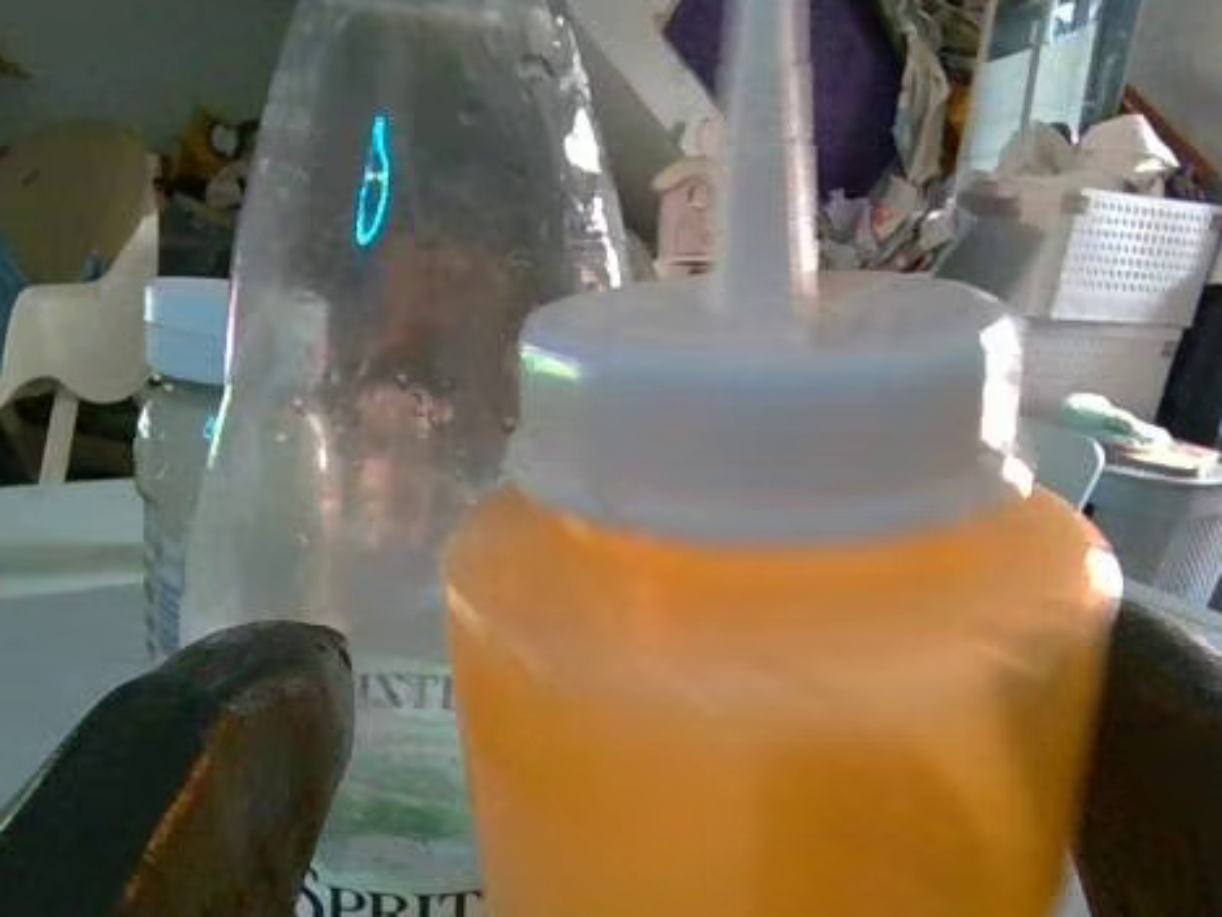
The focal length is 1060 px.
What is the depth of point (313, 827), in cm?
9.0
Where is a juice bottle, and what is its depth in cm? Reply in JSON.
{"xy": [775, 623], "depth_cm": 6.7}
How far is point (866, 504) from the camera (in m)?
0.068
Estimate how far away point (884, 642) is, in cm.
6.6
